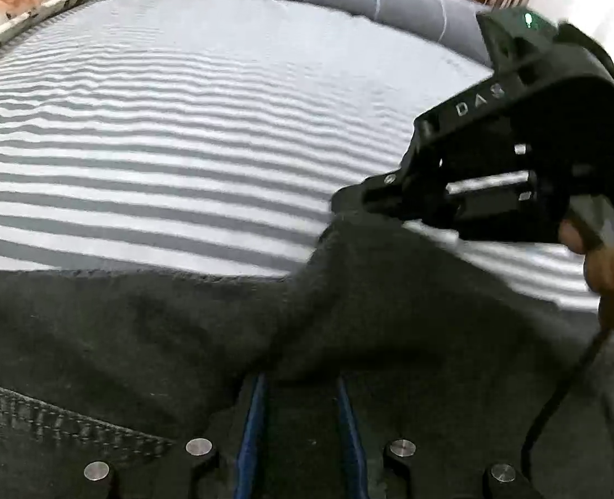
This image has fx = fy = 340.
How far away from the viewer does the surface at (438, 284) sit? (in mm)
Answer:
145mm
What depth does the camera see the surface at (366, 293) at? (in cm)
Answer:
13.5cm
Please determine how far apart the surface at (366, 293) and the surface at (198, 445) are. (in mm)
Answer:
87mm
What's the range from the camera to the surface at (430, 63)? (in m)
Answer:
0.528m
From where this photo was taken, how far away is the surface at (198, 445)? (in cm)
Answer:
7.0cm
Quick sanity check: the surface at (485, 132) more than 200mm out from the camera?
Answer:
No
